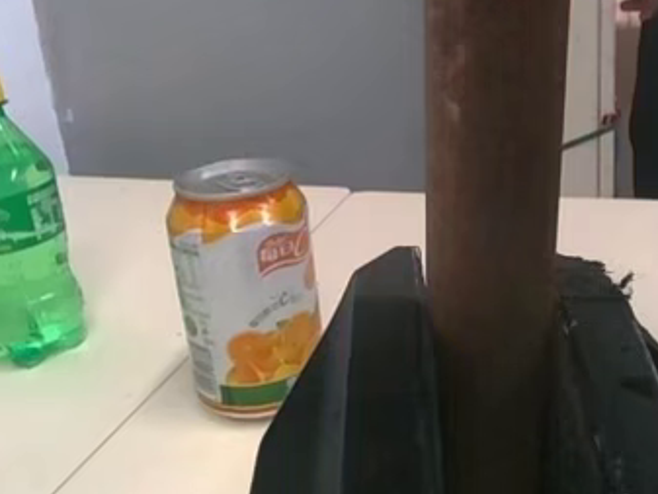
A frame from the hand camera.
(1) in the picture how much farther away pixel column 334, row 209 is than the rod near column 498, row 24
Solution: About 22.1 in further away.
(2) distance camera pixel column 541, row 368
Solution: Around 2.9 in.
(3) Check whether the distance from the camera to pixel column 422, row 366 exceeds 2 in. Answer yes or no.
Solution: yes
